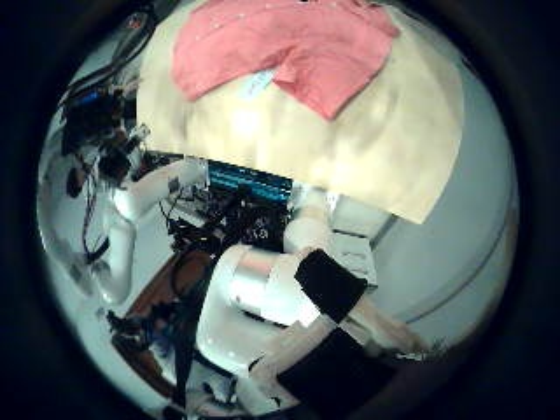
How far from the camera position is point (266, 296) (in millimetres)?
131

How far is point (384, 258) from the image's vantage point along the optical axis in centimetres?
90.0

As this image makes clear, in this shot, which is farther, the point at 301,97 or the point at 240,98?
the point at 240,98

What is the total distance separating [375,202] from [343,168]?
0.411 ft

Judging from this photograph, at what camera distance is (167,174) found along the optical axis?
1.090 ft

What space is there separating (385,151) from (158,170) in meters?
0.626

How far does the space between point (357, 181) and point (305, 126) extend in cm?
17.5

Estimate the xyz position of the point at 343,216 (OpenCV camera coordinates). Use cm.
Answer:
(65.3, 9.3, 118.8)

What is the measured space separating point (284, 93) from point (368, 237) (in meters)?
1.487

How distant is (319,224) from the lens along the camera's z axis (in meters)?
0.221

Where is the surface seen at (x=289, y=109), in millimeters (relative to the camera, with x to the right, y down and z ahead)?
(29, -210, 245)

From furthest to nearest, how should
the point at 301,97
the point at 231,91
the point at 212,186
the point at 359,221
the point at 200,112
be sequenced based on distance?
the point at 359,221
the point at 212,186
the point at 200,112
the point at 231,91
the point at 301,97

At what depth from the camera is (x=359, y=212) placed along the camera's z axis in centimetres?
111.3

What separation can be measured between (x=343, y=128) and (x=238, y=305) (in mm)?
359

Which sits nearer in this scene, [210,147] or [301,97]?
[301,97]

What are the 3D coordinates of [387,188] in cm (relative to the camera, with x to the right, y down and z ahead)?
(27.3, -4.5, 26.0)

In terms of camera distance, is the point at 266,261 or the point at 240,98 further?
the point at 240,98

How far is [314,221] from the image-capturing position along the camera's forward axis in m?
0.226

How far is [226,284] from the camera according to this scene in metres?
0.149

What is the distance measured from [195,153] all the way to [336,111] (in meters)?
0.428

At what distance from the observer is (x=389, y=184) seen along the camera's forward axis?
0.836ft

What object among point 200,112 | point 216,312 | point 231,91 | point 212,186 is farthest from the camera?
point 212,186

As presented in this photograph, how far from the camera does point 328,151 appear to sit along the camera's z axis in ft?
0.885
